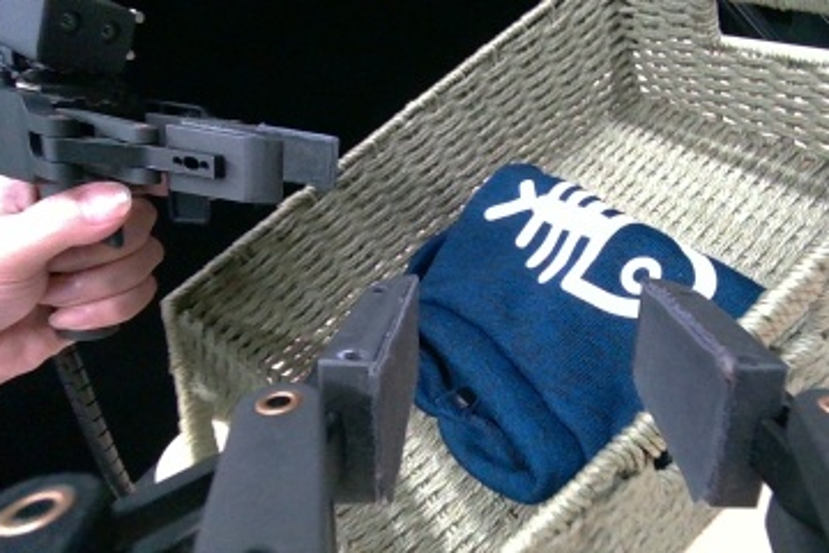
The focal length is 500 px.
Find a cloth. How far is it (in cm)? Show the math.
Location: (535, 270)
Edges: (437, 420), (636, 225)
Size in pixels = √((636 - 437)² + (420 - 225)²) = 279 px
Real size ≈ 15.0 cm
Distance = focal length × real size / size in pixels = 500 × 15.0 / 279 = 26.9 cm
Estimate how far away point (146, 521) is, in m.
0.060
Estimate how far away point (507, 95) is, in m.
0.363
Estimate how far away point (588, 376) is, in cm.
23.5
